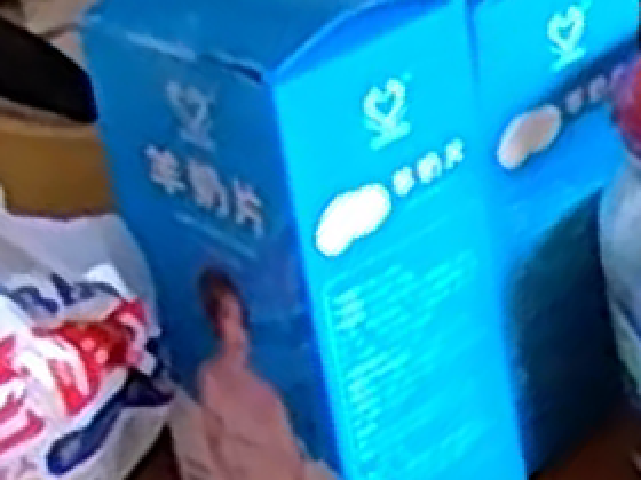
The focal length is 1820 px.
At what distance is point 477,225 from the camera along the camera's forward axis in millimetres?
459

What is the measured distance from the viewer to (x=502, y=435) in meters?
0.491

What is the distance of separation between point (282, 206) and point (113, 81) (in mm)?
63

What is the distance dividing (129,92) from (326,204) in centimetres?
6.4

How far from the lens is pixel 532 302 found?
19.12 inches

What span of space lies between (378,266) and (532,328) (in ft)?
0.221

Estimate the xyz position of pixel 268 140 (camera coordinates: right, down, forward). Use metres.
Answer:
(-0.012, -0.023, 0.421)

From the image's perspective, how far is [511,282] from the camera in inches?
18.71

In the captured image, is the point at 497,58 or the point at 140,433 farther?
the point at 140,433

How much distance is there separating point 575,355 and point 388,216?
94 mm

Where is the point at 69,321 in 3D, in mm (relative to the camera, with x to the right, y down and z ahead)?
(-66, 21, 483)

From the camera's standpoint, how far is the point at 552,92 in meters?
0.463

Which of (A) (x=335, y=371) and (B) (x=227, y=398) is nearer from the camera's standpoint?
(A) (x=335, y=371)

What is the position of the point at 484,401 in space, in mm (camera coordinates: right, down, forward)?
(43, 43, 483)

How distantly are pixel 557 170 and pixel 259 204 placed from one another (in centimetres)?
8.5

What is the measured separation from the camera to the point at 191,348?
0.495m

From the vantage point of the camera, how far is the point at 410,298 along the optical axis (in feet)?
1.477

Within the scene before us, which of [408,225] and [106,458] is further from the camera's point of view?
[106,458]

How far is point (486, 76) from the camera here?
44.6cm

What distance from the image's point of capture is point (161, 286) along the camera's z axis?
484 mm

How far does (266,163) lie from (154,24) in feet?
0.155
